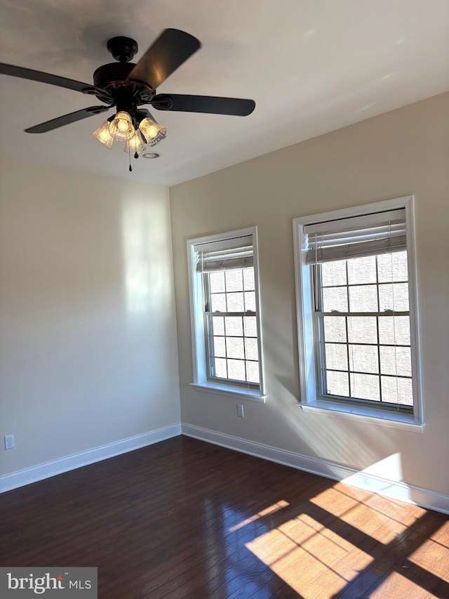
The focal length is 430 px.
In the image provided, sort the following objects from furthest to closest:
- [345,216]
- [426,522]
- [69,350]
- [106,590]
[69,350], [345,216], [426,522], [106,590]

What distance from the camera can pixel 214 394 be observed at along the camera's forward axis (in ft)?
14.4

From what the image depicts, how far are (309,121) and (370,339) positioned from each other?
5.54ft

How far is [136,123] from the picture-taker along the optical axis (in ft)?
6.63

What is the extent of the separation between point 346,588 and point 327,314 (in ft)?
6.28

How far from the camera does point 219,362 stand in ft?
14.9

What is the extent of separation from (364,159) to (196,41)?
199 centimetres

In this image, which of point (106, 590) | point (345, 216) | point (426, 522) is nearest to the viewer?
point (106, 590)

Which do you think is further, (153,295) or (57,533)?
(153,295)

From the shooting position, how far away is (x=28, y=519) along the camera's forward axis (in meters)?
3.05

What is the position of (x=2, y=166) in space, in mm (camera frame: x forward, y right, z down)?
(3590, -1860, -1117)

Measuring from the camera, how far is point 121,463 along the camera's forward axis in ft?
13.1

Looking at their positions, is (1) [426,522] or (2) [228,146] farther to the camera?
(2) [228,146]

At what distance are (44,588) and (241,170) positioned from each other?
344cm

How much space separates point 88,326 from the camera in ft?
13.4

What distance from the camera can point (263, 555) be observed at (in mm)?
2477

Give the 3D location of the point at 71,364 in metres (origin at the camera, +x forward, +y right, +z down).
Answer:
(3.95, -1.41, 0.60)

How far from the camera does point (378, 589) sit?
2156 millimetres

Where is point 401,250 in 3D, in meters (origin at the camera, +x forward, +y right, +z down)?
(3.03, 1.25, -0.35)

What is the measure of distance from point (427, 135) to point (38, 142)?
280 cm

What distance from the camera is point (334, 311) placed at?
137 inches

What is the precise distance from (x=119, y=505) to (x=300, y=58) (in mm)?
3193

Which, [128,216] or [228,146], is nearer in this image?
[228,146]
